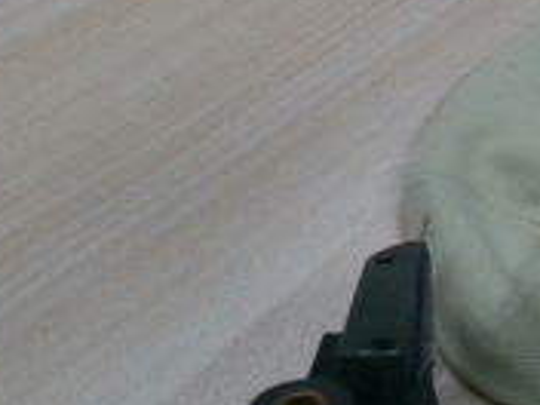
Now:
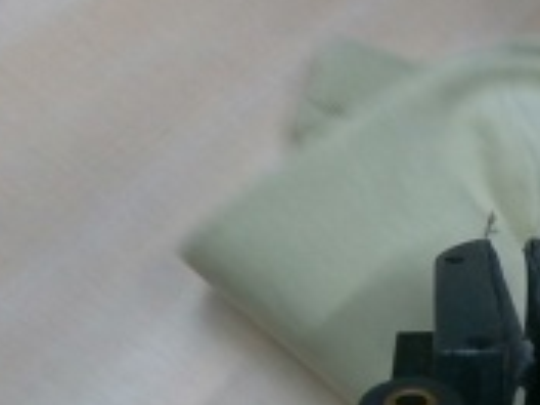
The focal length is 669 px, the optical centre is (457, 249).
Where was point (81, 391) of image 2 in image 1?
[367, 178]
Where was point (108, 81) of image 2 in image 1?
out of view
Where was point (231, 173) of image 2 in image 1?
[489, 17]
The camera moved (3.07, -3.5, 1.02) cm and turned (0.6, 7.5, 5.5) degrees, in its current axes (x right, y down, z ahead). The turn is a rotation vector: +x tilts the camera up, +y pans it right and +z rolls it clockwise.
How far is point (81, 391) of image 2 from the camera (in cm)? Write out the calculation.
In image 1: (367, 178)
Lens distortion: small
Without the rotation = (367, 178) rotated by (-0.6, -7.5, -5.5) degrees = (270, 197)
Shift in y = 197 - 391 = -194 px
Pixels from centre = 197 - 249 = -52 px
Depth = (focal length · move down - pixels from centre · move ahead) / shift = (669 · (-3.5) - (-52) · 1.02) / (-194) = (-2341.5 - (-53.04)) / (-194) = -2288.46 / (-194) = 11.8 cm
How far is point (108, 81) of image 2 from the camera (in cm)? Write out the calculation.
In image 1: out of view, so can't triangulate
Depth by eye ≈ 14.8 cm
